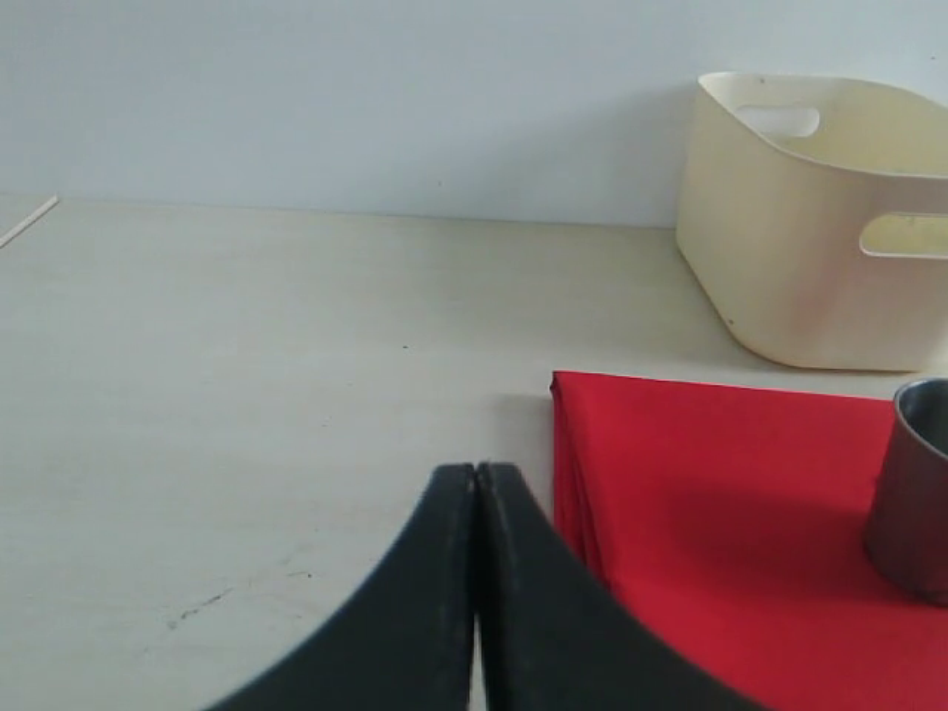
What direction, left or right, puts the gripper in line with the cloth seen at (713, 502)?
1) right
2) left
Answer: 1
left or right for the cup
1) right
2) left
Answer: 1
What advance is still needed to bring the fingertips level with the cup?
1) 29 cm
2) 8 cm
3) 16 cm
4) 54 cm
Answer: 3
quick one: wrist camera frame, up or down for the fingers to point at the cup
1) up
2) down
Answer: 2
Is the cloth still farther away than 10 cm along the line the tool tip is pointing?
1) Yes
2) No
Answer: 1
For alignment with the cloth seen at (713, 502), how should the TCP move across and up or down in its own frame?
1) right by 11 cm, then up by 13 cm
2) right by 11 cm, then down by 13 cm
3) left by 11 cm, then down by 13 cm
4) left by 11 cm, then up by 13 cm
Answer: 2
